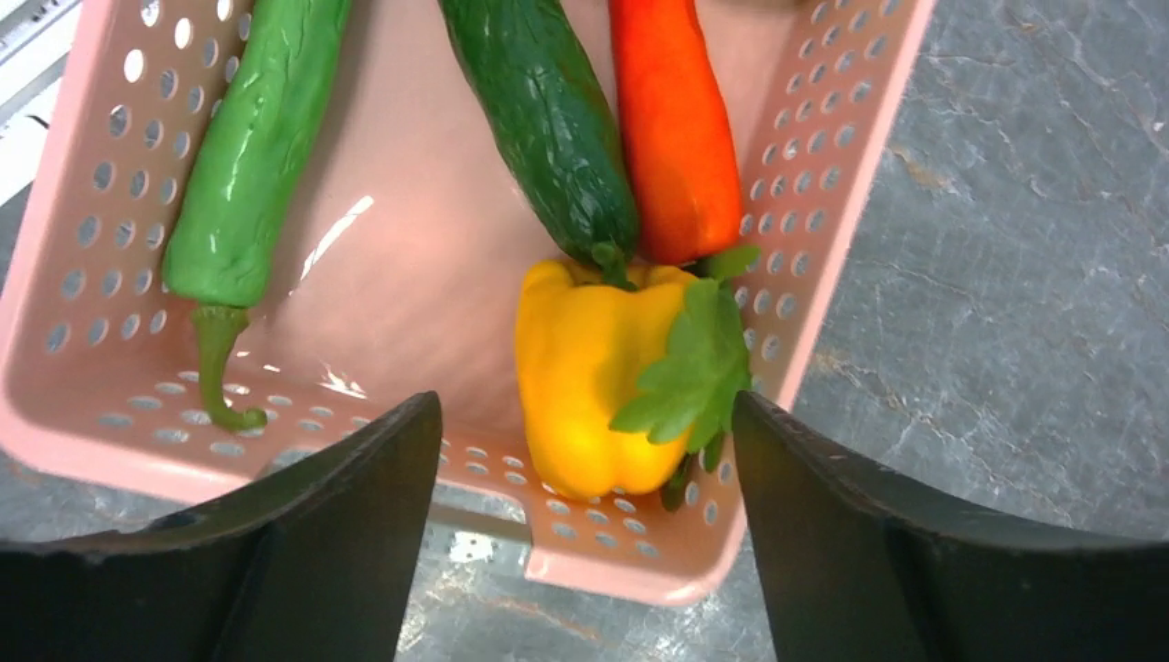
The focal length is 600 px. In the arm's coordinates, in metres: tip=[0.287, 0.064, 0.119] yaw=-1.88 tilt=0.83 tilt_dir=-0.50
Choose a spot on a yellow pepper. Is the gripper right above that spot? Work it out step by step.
Yellow pepper: at (590, 327)
Where the gripper would land: (559, 380)
Offset right in the picture ≈ 0.010 m
Offset up in the picture ≈ 0.017 m
Picture right, in the arm's axes = (cos(yaw), sin(yaw)) = (cos(-1.88), sin(-1.88)) = (-0.304, -0.953)
Picture up, in the arm's axes = (-sin(yaw), cos(yaw)) = (0.953, -0.304)
Move = offset right × picture right + offset up × picture up = 0.010 × (-0.304, -0.953) + 0.017 × (0.953, -0.304) = (0.013, -0.015) m
Target = tip + move = (0.287, 0.064) + (0.013, -0.015) = (0.300, 0.049) m
Length of the move = √(0.013² + (-0.015)²) = 0.01985 m
Lined up (within 0.02 m)? 0.01985 < 0.02, so yes
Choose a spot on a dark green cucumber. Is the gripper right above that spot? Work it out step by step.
Dark green cucumber: at (517, 47)
Where the gripper would land: (559, 380)
Offset right in the picture ≈ -0.011 m
Offset up in the picture ≈ 0.110 m
Picture right, in the arm's axes = (cos(yaw), sin(yaw)) = (cos(-1.88), sin(-1.88)) = (-0.304, -0.953)
Picture up, in the arm's axes = (-sin(yaw), cos(yaw)) = (0.953, -0.304)
Move = offset right × picture right + offset up × picture up = -0.011 × (-0.304, -0.953) + 0.110 × (0.953, -0.304) = (0.108, -0.023) m
Target = tip + move = (0.287, 0.064) + (0.108, -0.023) = (0.395, 0.041) m
Length of the move = √(0.108² + (-0.023)²) = 0.110 m
Lined up (within 0.02 m)? 0.110 ≥ 0.02, so no
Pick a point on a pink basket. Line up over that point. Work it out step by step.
Pink basket: at (415, 235)
Where the gripper would land: (559, 380)
Offset right in the picture ≈ -0.048 m
Offset up in the picture ≈ 0.051 m
Picture right, in the arm's axes = (cos(yaw), sin(yaw)) = (cos(-1.88), sin(-1.88)) = (-0.304, -0.953)
Picture up, in the arm's axes = (-sin(yaw), cos(yaw)) = (0.953, -0.304)
Move = offset right × picture right + offset up × picture up = -0.048 × (-0.304, -0.953) + 0.051 × (0.953, -0.304) = (0.063, 0.030) m
Target = tip + move = (0.287, 0.064) + (0.063, 0.030) = (0.350, 0.094) m
Length of the move = √(0.063² + 0.030²) = 0.070 m
Lined up before the move (within 0.02 m)? 0.070 ≥ 0.02, so no
